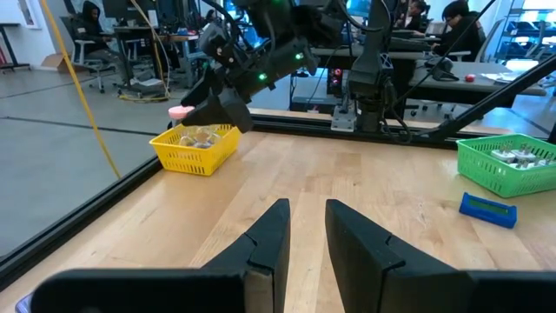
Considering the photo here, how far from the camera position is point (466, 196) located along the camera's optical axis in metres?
0.396

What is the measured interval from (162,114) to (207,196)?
11.173 ft

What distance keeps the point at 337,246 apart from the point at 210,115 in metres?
0.346

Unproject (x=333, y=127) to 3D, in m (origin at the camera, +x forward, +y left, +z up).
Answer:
(0.642, -0.120, 0.074)

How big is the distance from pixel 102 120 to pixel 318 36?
3.570 meters

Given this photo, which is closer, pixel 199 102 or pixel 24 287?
pixel 24 287

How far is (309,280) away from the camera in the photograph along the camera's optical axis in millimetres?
289

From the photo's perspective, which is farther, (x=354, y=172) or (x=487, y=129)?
(x=487, y=129)

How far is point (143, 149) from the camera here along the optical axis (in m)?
2.553

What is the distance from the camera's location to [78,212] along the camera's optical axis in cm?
35.8

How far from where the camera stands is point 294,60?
0.392 meters

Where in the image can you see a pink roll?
(181, 112)

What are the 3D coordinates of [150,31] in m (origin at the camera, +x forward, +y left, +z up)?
(3.764, 1.748, 1.727)

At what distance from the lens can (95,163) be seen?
228.1cm

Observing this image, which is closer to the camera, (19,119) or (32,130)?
(32,130)

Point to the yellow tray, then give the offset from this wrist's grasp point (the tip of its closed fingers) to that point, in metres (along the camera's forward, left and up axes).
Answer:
(195,151), offset (0.342, 0.147, 0.032)

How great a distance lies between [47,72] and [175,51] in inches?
120.21

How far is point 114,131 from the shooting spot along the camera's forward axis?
2967 mm

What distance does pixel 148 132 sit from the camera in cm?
294.8
